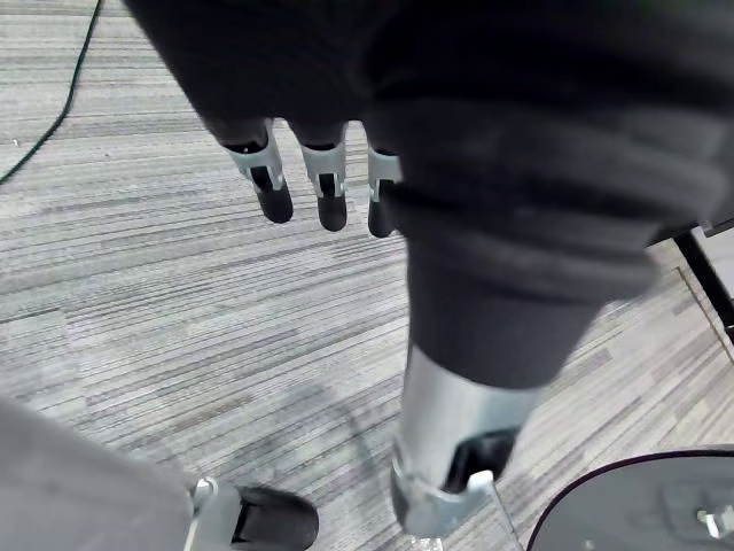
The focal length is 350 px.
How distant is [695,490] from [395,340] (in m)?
0.424

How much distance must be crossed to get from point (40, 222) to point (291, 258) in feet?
1.075

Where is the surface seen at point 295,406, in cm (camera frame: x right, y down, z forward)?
(-11.4, 17.0, 49.1)

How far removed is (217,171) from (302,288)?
0.236 meters

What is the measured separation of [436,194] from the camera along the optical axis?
0.198 feet

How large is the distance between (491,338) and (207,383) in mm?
487

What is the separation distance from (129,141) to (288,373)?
426 mm

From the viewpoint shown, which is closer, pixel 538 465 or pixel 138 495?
pixel 138 495

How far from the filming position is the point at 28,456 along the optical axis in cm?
16.1

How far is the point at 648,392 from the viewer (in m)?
0.772

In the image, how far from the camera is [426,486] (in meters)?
0.069

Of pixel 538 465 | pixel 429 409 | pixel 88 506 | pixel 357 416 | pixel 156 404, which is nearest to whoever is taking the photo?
pixel 429 409

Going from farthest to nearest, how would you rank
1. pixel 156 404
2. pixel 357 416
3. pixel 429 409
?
1. pixel 357 416
2. pixel 156 404
3. pixel 429 409

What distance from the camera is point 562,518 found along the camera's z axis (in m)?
0.256

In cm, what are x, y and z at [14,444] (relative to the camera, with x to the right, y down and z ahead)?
(-16.7, 7.3, 15.7)

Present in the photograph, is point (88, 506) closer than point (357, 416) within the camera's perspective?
Yes

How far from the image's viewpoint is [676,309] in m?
0.915

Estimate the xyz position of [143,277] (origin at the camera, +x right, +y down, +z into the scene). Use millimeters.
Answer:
(-319, -13, 477)

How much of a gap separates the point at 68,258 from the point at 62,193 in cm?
9.7

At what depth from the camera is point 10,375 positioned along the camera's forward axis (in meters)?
0.399

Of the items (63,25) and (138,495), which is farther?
(63,25)

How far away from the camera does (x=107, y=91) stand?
21.18 inches

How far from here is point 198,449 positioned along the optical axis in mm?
440
